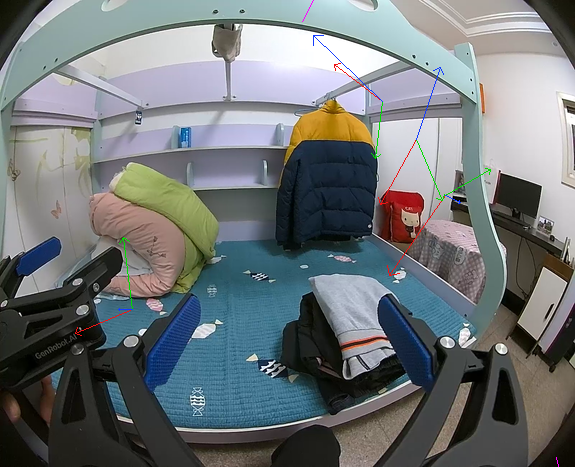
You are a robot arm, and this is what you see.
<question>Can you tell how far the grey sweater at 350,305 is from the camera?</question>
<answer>about 19.3 inches</answer>
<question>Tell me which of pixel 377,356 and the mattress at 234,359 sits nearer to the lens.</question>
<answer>pixel 377,356</answer>
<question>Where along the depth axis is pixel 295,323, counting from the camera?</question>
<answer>about 24.3 inches</answer>
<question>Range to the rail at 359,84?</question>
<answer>about 30.3 inches</answer>
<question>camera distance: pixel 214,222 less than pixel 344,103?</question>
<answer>yes</answer>
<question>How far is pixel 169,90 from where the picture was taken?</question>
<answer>about 39.6 inches</answer>
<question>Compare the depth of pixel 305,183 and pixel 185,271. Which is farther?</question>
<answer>pixel 305,183</answer>
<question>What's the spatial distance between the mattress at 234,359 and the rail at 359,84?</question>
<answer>about 45.6 inches</answer>
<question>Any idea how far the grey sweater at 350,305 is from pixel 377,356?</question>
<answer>about 5.6 inches</answer>
